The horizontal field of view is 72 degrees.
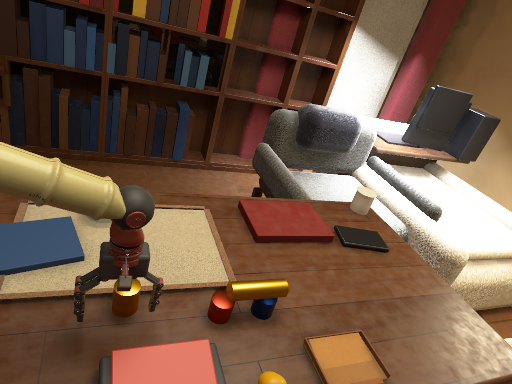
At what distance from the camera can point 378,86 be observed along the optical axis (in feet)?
12.259

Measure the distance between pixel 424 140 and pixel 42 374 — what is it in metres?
2.989

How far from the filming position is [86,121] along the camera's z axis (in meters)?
2.715

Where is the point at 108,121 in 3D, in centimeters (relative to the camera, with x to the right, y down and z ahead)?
(-116.2, -55.5, 278.6)

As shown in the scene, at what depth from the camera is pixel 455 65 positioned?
3.715 metres

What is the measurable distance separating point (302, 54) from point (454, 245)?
6.268ft

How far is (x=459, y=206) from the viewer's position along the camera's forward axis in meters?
2.749

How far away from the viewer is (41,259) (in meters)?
0.875

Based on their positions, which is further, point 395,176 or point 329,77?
point 329,77

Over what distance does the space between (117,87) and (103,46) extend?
0.413 m

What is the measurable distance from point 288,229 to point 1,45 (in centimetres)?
230.3

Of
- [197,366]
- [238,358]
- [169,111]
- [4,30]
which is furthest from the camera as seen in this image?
[169,111]

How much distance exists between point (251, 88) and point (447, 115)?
1.657m

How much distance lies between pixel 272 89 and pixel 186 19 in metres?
0.995

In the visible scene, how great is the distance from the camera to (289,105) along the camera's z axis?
321.0 cm

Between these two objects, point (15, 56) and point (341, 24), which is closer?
point (15, 56)

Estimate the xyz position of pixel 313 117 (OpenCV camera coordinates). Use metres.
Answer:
(0.370, -0.480, 2.277)

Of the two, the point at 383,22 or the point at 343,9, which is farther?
the point at 383,22

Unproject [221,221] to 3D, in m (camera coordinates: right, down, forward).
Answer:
(-0.124, 0.106, 1.268)

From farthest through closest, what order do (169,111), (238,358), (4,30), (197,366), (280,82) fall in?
(280,82)
(169,111)
(4,30)
(238,358)
(197,366)

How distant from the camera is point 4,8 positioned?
7.192 ft

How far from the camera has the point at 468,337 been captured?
108.5 cm

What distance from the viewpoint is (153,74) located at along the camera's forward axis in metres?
2.685
